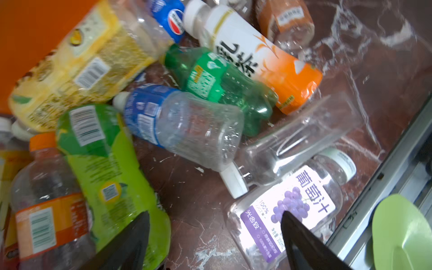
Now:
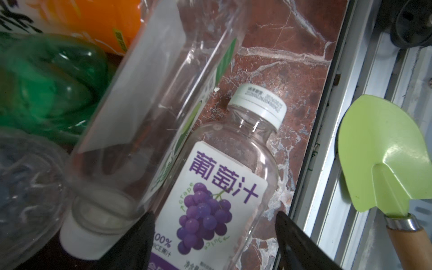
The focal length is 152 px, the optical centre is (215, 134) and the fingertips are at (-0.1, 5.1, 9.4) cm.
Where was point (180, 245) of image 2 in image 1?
[273, 216]
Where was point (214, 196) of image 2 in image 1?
[302, 199]
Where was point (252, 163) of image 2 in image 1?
[330, 192]
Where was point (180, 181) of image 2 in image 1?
[289, 180]
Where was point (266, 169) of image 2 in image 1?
[336, 200]
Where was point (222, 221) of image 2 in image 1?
[301, 216]
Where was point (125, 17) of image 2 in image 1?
[302, 94]
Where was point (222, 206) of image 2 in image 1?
[304, 207]
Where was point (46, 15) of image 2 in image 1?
[264, 75]
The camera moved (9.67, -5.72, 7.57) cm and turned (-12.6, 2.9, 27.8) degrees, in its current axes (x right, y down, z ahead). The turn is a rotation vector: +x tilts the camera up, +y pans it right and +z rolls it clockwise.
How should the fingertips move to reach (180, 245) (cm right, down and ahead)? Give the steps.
Same point in image 1: (273, 216)
Lens distortion: small
Corrected for the turn = (273, 216) rotated by (12.6, -2.9, -27.8) degrees = (282, 146)
Parallax in x = 282 - 180 = 102 px
Pixels from centre = 282 - 215 = 67 px
Depth = (focal length · move right - pixels from centre · move ahead) / parallax = (152 · 9.67 - 67 · 7.57) / 102 = (1469.84 - 507.19) / 102 = 962.65 / 102 = 9.4 cm
Right of the camera ≈ -2.1 cm
Down from the camera ≈ 6.5 cm
Offset = (right, down, depth) - fingertips = (-2.1, 6.5, 9.4) - (-0.1, 5.1, 9.4) = (-2.0, 1.4, 0.0) cm
Between the fingers? maybe
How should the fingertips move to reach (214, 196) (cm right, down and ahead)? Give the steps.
Same point in image 1: (302, 199)
Lens distortion: small
Corrected for the turn = (302, 199) rotated by (12.6, -2.9, -27.8) degrees = (301, 120)
Parallax in x = 301 - 214 = 87 px
Pixels from centre = 301 - 215 = 86 px
Depth = (focal length · move right - pixels from centre · move ahead) / parallax = (152 · 9.67 - 86 · 7.57) / 87 = (1469.84 - 651.02) / 87 = 818.82 / 87 = 9.4 cm
Right of the camera ≈ 0.0 cm
Down from the camera ≈ 3.6 cm
Offset = (right, down, depth) - fingertips = (0.0, 3.6, 9.4) - (-0.1, 5.1, 9.4) = (0.1, -1.5, 0.0) cm
Between the fingers? maybe
